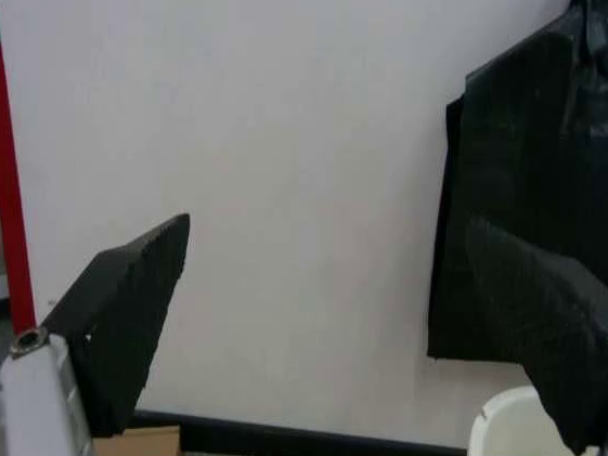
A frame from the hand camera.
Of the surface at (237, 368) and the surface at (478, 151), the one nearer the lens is the surface at (478, 151).
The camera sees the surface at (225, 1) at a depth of forty-four centimetres.
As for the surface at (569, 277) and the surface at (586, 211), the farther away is the surface at (586, 211).
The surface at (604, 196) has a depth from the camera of forty-four centimetres.
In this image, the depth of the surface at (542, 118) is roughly forty-three centimetres.
